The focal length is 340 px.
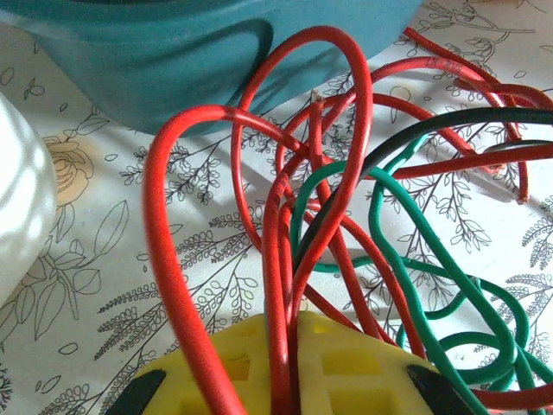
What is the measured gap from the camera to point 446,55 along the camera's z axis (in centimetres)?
14.8

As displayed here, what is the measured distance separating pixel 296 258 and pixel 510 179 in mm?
103

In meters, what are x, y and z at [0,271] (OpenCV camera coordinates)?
(-0.076, 0.017, 0.091)

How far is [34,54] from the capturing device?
0.446 ft

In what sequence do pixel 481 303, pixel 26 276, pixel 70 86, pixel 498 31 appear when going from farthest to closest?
pixel 498 31 → pixel 70 86 → pixel 26 276 → pixel 481 303

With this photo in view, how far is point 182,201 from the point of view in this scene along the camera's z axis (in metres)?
0.120

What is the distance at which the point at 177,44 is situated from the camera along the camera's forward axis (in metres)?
0.077

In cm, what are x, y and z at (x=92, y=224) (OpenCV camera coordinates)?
(-6.4, 0.6, 11.5)

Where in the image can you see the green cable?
[376, 213]

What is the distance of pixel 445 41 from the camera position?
0.153m

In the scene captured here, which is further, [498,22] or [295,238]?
[498,22]

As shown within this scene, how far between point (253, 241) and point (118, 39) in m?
0.071

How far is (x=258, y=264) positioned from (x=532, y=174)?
0.376 feet

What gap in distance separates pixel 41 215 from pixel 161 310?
0.151ft

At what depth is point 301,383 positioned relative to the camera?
6.0 centimetres

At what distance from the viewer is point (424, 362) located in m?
0.064

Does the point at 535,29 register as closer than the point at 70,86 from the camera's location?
No

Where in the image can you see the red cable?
[165,242]

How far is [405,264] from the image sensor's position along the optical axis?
0.383ft
